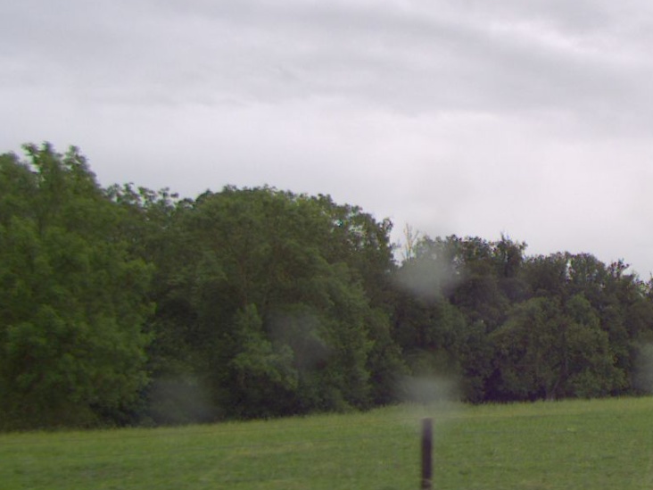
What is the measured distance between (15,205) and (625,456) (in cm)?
3214

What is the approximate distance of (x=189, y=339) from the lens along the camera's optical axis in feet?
244

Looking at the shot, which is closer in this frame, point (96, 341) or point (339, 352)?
point (96, 341)

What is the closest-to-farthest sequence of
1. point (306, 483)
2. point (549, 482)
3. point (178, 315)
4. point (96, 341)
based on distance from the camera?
point (549, 482)
point (306, 483)
point (96, 341)
point (178, 315)

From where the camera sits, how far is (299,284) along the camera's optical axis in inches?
2833

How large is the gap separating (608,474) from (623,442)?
4.66 meters

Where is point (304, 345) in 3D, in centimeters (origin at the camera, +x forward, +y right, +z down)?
(7637, -165, 820)

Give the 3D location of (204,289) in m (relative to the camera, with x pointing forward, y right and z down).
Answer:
(75.16, -9.35, 3.57)

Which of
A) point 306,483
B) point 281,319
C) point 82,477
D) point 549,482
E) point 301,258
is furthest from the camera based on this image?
point 281,319

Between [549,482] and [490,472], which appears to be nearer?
[549,482]

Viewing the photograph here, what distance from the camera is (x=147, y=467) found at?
15.6 meters

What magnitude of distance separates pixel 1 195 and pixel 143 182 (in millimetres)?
36268

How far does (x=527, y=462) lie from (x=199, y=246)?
68487 millimetres

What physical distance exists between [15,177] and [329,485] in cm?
3250

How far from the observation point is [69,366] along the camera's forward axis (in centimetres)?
4089

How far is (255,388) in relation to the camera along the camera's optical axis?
72.4m

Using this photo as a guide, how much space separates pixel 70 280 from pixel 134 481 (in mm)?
27443

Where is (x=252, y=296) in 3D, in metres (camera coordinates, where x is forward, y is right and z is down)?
(73.50, -5.57, 4.08)

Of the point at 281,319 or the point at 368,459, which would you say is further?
the point at 281,319

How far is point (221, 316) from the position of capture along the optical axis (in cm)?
7438

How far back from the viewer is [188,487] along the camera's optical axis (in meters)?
12.7

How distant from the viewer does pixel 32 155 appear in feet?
141

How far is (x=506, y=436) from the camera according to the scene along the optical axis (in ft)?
62.0
